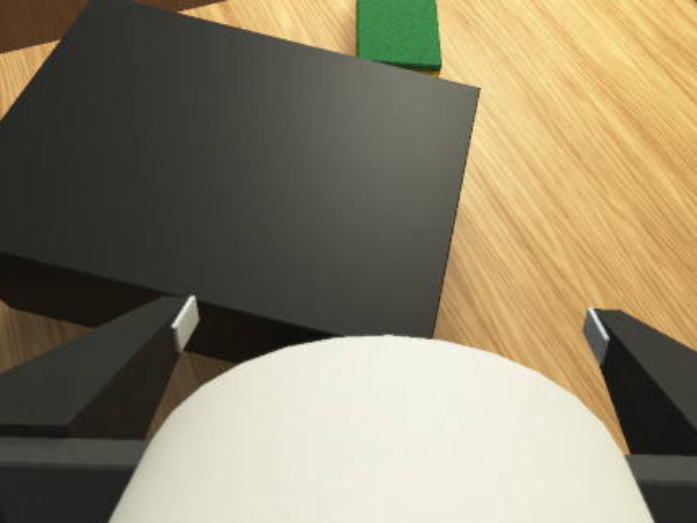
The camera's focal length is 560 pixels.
[request] Checking: how far is the sponge at x=398, y=23 from my camera right now?
[reply] 15.1 inches
[request] How much farther from the viewer is the spot at pixel x=575, y=275 than the box at x=215, y=185?
[reply] 3.0 inches
[request] Please determine how far apart the box at x=215, y=185 and the sponge at x=398, y=23 are.
[reply] 8.2 inches
[request] From this vantage point, how far off is the spot at pixel x=631, y=78?
[reply] 16.0 inches
[request] which one closer to camera, the spot at pixel x=199, y=197 or the spot at pixel x=419, y=361?
[reply] the spot at pixel x=419, y=361
[request] Would the spot at pixel x=182, y=389 be more than 6 inches from the camera in this shot? (Y/N)
[reply] Y
[request] Does the camera see the spot at pixel x=621, y=158 at a greater distance than the spot at pixel x=598, y=31? (Y/N)
[reply] N
